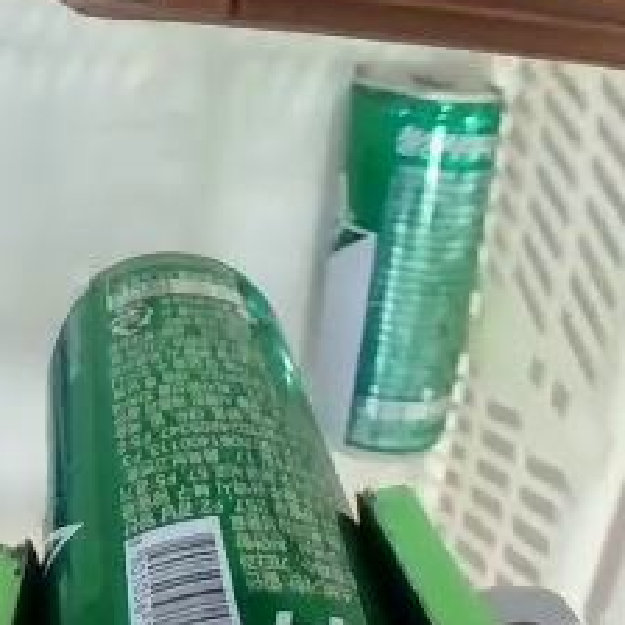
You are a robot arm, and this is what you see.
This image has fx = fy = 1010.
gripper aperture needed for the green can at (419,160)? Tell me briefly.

5.0 cm wide.

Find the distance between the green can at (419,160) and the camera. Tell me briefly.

31.7 cm from the camera.

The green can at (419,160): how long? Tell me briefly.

Somewhere around 13.4 cm.

